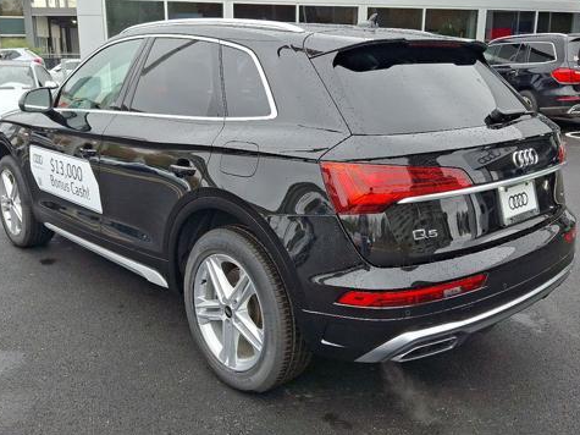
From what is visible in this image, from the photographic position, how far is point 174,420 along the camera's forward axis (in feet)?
9.24

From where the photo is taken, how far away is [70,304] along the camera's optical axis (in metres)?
4.06

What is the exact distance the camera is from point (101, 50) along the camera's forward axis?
4034mm

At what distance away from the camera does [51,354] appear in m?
3.40

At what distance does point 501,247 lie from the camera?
107 inches

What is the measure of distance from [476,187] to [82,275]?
3136mm

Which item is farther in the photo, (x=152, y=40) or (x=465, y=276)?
(x=152, y=40)

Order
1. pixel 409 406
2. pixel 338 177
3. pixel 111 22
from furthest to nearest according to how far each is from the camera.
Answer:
pixel 111 22
pixel 409 406
pixel 338 177

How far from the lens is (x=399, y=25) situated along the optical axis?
19.5 m

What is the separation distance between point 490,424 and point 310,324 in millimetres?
977

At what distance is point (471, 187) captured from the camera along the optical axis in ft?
8.34

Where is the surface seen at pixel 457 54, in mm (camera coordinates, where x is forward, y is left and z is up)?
(3148, -858, 837)

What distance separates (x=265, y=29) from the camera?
302cm

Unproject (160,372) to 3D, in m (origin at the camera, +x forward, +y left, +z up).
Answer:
(3.24, 0.68, -0.82)

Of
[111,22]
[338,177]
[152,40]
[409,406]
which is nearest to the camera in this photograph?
[338,177]

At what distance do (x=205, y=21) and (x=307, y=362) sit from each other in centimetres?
194

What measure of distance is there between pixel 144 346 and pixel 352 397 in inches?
49.0

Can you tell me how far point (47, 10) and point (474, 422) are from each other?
38.4 meters

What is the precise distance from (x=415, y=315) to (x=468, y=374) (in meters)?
0.98

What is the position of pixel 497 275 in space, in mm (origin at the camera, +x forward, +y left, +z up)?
(2662, -892, -249)

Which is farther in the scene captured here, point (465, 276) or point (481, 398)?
point (481, 398)

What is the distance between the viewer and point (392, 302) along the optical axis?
2.42 meters
